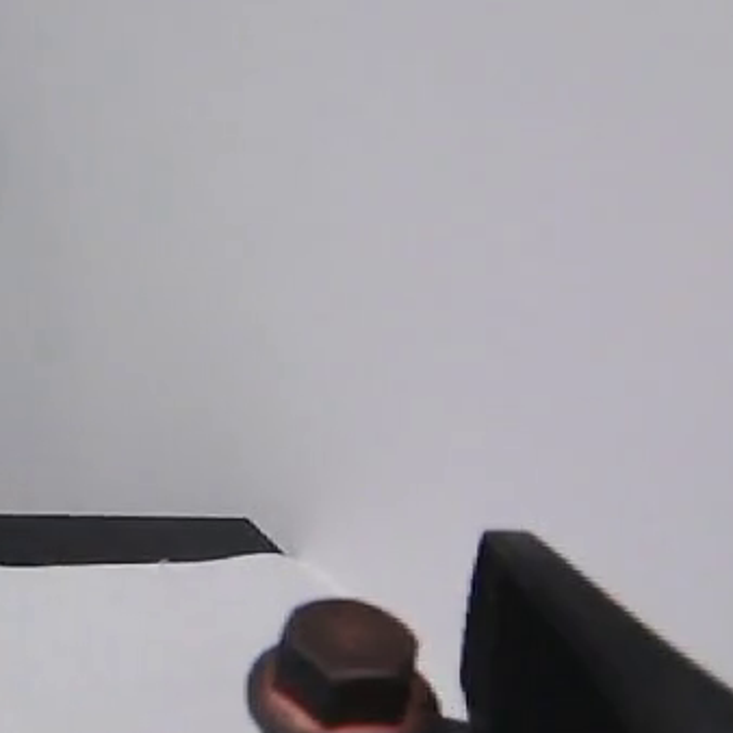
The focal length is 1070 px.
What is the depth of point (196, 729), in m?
0.607
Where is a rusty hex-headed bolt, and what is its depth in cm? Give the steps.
Pixel: (345, 656)
Edges: (275, 656), (413, 673)
Apparent size = sqrt((413 - 275)**2 + (673 - 656)**2) = 139 px
Physical size ~ 1.4 cm
Depth = focal length * physical size / apparent size = 1070 * 1.4 / 139 = 10.8 cm
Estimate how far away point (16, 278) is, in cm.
118.5
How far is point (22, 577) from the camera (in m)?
0.666
